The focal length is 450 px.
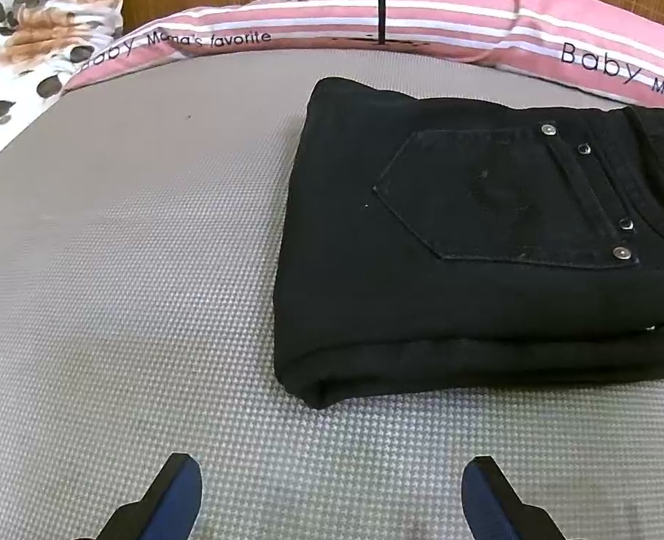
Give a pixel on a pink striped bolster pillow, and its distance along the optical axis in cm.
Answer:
[473, 23], 40.6 cm

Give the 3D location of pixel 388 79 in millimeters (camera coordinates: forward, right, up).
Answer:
(404, 53, 185)

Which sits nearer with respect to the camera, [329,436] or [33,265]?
[329,436]

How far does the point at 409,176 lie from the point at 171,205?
15.5cm

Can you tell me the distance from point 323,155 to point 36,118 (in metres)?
0.437

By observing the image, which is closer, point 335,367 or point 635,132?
point 335,367

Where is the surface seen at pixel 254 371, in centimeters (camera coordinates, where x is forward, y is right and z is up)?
(19.7, -3.5, -4.5)

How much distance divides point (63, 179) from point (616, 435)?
42.7cm

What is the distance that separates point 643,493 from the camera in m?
0.143

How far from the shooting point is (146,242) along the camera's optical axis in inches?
10.37

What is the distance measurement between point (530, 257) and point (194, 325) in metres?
0.168

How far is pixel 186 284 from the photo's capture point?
9.33 inches

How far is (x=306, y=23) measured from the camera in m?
0.445

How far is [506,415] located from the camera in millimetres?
176

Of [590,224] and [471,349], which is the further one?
[590,224]

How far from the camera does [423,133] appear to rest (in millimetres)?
272

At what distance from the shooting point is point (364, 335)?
0.170m

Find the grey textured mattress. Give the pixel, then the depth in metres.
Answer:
(92, 314), 0.226 metres

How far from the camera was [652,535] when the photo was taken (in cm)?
12.9
